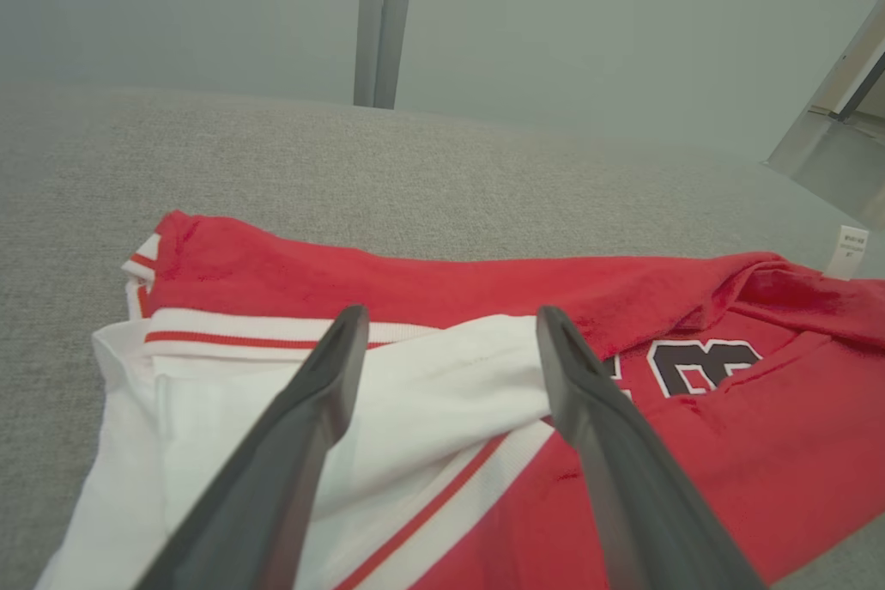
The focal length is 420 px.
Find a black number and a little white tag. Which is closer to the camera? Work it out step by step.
Black number: at (700, 364), depth ~ 20.6 cm
Little white tag: at (850, 251), depth ~ 23.5 cm
Compare the depths: 20.6 < 23.5
Answer: black number
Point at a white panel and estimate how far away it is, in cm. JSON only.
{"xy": [440, 386], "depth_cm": 14.2}
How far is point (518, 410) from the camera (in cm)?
14.4
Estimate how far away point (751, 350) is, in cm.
22.1
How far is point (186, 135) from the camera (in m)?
0.27
